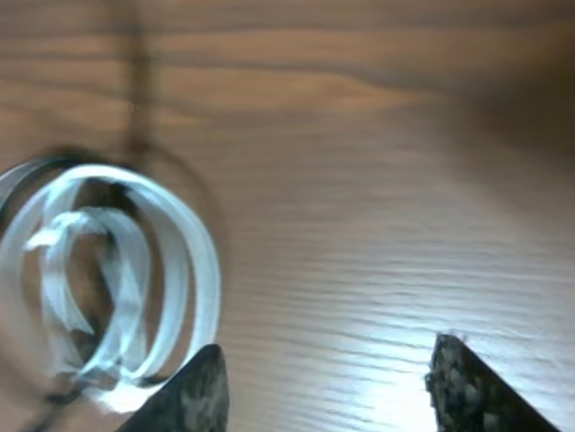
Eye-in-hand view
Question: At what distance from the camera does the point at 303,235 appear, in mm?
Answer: around 185 mm

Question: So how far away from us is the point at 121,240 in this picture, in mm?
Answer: around 234 mm

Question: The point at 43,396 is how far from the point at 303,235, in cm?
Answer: around 19.1 cm

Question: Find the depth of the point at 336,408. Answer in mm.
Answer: around 185 mm

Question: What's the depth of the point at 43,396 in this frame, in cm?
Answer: around 27.7 cm

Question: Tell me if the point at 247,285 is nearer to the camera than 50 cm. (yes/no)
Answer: yes

